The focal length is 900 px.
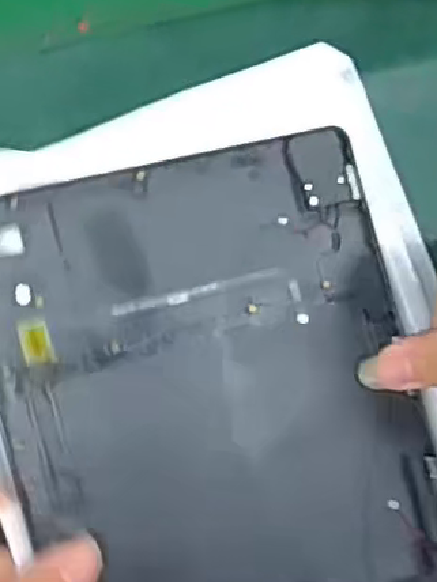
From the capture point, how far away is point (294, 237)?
0.351m

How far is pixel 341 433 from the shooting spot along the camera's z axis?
343mm

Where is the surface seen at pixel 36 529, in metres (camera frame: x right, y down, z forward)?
(-0.063, 0.083, 0.313)

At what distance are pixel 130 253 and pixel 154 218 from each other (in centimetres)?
1.7

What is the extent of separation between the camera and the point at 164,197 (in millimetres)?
341

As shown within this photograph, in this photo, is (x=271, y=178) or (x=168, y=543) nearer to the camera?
(x=168, y=543)

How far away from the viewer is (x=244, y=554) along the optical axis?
32.4 cm

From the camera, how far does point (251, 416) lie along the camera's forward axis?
0.335 metres

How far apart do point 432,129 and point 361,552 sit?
6.85 inches

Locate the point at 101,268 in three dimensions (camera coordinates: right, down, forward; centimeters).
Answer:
(-4.3, -0.8, 33.2)

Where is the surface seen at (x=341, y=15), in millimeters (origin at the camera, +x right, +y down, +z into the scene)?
(51, -114, 369)

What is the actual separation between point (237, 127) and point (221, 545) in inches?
6.18

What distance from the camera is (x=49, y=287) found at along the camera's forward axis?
326 mm

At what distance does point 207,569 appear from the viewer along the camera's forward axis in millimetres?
320

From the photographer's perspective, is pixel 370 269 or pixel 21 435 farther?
pixel 370 269

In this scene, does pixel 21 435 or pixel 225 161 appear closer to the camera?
pixel 21 435

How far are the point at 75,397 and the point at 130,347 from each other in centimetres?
2.6

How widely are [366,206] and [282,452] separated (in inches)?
4.02

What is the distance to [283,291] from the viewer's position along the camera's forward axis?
1.137 ft

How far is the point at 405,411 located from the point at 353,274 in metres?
0.058

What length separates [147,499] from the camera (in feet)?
1.055
